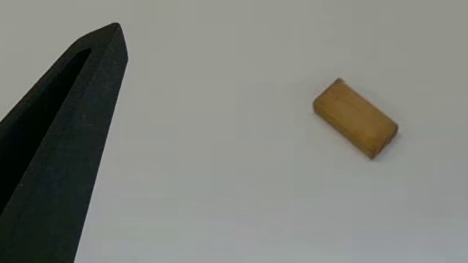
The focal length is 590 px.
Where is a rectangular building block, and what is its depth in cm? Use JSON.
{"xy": [356, 117], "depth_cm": 43.6}
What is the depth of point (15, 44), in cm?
50.1
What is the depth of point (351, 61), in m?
0.484
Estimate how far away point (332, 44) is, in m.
0.494
